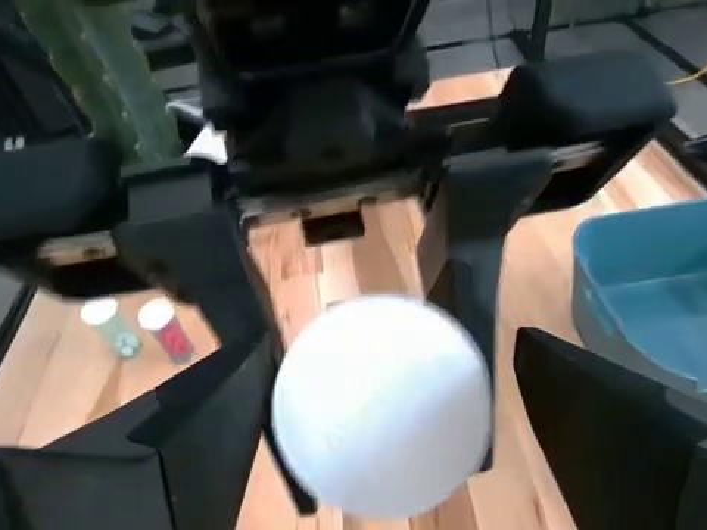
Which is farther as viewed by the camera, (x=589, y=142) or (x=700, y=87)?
(x=700, y=87)

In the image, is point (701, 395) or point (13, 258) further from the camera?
point (701, 395)

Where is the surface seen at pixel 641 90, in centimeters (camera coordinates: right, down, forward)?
(8.2, -5.0, 13.5)

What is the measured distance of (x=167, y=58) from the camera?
0.838m

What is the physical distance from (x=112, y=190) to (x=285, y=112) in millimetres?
48

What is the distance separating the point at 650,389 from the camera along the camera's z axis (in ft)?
0.240

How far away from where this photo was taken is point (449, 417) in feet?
0.333

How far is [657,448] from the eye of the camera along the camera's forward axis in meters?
0.063

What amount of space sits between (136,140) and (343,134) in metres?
0.348

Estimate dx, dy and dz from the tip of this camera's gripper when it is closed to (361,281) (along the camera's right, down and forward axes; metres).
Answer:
(-0.003, -0.002, 0.358)

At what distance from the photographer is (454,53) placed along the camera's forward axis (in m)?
2.705

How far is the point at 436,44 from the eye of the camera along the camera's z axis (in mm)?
2788

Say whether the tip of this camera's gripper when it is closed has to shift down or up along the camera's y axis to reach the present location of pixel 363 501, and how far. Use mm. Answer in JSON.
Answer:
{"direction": "down", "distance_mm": 30}

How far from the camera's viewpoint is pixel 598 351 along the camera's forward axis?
35.6 cm

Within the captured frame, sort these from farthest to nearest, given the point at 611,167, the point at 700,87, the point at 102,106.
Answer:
the point at 700,87
the point at 102,106
the point at 611,167

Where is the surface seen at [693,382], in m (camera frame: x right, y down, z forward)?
(0.202, 0.070, 0.281)

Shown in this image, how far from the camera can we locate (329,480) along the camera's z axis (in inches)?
3.90

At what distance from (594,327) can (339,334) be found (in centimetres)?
30.5

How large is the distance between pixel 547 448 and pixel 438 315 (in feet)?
0.113

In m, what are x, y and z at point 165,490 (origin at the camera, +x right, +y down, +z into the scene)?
(-0.023, 0.028, 0.059)

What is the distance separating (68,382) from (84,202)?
15.19 inches

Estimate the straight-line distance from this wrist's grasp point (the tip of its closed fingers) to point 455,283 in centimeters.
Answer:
2.4

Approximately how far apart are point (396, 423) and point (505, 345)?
31.9 cm

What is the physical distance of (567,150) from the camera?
144 millimetres

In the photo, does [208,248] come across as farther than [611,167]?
No

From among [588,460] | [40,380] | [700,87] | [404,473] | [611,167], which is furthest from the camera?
[700,87]

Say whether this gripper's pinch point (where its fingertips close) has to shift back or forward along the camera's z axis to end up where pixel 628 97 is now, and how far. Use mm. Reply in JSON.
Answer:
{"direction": "forward", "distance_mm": 25}
